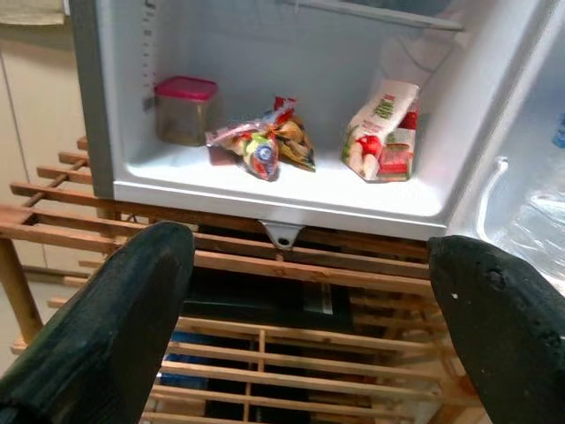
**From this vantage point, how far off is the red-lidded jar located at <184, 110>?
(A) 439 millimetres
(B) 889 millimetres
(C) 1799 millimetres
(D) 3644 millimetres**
(A) 439 millimetres

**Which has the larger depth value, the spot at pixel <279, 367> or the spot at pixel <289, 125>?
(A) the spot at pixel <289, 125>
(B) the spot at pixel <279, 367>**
(B) the spot at pixel <279, 367>

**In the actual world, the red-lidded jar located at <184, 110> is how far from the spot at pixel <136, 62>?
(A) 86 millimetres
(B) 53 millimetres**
(A) 86 millimetres

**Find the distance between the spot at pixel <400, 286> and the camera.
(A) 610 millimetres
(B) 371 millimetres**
(B) 371 millimetres

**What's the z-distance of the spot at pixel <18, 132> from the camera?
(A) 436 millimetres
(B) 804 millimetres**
(B) 804 millimetres

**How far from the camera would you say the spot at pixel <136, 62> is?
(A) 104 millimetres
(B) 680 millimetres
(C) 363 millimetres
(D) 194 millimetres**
(C) 363 millimetres

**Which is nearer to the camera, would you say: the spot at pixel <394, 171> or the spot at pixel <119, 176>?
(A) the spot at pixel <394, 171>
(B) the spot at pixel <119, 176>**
(B) the spot at pixel <119, 176>

